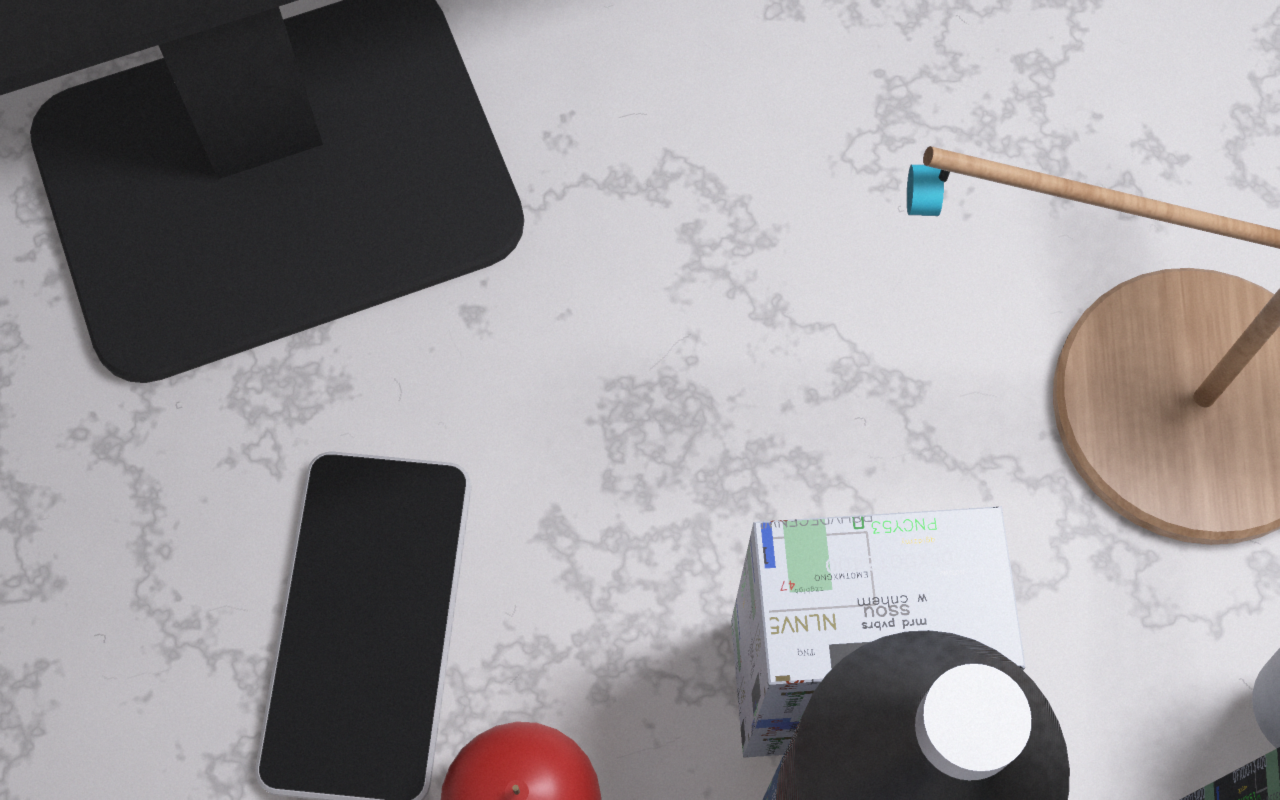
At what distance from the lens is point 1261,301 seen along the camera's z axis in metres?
0.87

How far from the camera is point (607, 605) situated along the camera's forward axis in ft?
2.72

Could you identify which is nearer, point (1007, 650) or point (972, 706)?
point (972, 706)

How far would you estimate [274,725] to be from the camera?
799 mm

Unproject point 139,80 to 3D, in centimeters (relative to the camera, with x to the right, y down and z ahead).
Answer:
(-25.7, -16.4, 91.6)

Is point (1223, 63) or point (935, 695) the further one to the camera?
point (1223, 63)

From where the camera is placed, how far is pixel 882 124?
0.92 meters

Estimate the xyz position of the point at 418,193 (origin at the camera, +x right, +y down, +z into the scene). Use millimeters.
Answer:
(-111, -103, 894)

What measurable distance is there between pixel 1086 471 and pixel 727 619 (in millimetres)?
184

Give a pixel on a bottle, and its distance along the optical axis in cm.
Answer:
[924, 731], 50.0 cm

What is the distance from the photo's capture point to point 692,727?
31.84 inches

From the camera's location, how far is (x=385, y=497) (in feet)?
2.75

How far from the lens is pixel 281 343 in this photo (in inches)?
34.45

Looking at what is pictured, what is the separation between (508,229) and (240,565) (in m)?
0.21

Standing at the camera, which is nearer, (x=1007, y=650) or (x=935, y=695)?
(x=935, y=695)

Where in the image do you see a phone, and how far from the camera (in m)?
[365,630], 0.815 m

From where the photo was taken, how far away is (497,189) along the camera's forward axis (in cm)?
89.5

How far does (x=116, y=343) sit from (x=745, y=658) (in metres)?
0.34

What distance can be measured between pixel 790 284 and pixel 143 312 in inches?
12.49
